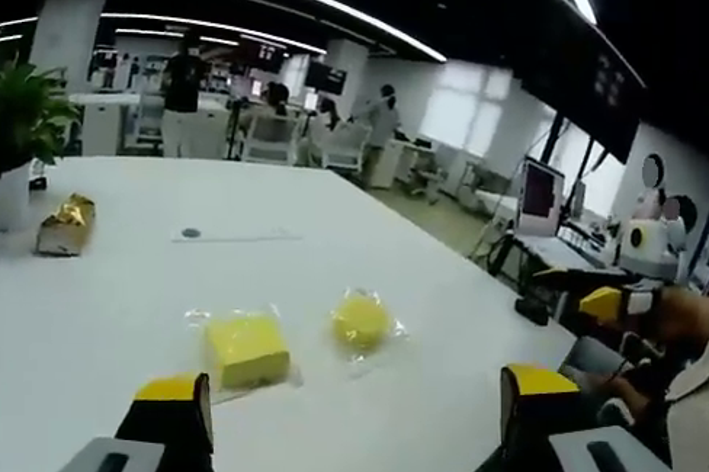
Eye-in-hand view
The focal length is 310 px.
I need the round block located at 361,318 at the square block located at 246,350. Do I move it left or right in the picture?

Left

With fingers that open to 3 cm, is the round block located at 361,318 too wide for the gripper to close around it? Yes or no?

Yes

